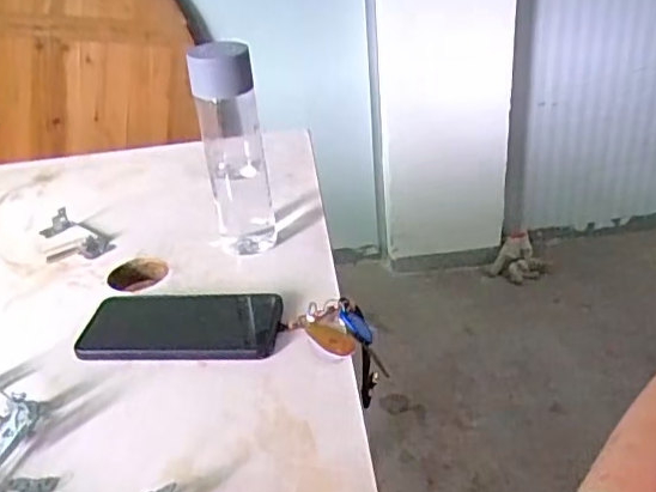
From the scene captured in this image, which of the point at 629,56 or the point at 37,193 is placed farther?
the point at 629,56

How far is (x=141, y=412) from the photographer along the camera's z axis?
49.0 cm

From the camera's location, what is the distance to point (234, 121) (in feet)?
2.03

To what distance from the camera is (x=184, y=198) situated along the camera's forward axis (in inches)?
31.30

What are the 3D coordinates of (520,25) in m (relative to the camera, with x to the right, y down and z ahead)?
(0.338, -0.388, 1.178)

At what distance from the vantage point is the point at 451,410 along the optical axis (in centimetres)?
139.6

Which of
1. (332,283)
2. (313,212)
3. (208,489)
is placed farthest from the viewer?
(313,212)

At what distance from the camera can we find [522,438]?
1328 millimetres

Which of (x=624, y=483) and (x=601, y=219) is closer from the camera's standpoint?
(x=624, y=483)

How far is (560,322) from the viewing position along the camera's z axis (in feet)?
5.41

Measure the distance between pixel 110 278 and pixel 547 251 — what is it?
4.397 feet

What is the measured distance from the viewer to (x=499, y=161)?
1831 millimetres

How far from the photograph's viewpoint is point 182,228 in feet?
2.37

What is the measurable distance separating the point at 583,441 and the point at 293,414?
1012mm

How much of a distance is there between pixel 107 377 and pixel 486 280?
133.2 cm

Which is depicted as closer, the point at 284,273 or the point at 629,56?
the point at 284,273

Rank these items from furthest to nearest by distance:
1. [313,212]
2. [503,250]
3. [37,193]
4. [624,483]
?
[503,250] > [37,193] > [313,212] > [624,483]

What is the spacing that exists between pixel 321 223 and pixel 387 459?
0.77m

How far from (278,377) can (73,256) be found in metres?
0.29

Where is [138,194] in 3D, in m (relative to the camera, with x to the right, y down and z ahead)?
(-0.227, -0.062, 0.802)

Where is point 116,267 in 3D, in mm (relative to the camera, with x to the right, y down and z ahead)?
(-210, 21, 666)

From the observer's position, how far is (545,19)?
1.22m

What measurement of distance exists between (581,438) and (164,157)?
0.96 meters
